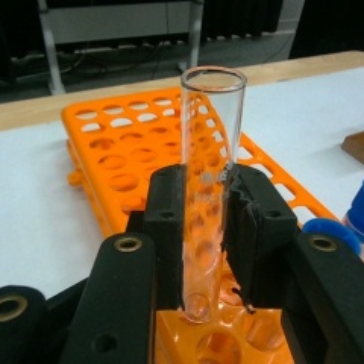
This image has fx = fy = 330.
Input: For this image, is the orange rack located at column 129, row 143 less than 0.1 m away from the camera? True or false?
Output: false
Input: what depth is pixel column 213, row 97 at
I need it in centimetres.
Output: 6.7
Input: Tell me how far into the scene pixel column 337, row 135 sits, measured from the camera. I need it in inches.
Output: 14.2
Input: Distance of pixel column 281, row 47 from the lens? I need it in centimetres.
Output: 242.7
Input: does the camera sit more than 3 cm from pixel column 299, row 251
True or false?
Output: true
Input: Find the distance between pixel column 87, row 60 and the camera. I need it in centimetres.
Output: 198.0
